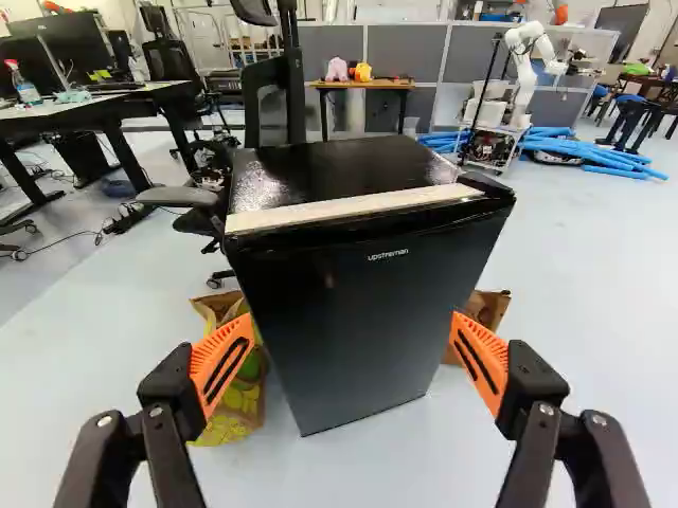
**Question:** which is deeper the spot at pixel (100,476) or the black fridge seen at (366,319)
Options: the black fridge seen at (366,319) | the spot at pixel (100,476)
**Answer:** the black fridge seen at (366,319)

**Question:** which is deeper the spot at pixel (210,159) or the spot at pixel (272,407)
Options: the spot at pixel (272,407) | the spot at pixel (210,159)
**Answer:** the spot at pixel (210,159)

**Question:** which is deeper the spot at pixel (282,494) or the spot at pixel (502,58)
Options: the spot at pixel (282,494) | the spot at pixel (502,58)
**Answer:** the spot at pixel (502,58)

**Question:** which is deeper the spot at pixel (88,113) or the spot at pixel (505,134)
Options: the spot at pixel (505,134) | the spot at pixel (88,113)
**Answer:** the spot at pixel (505,134)

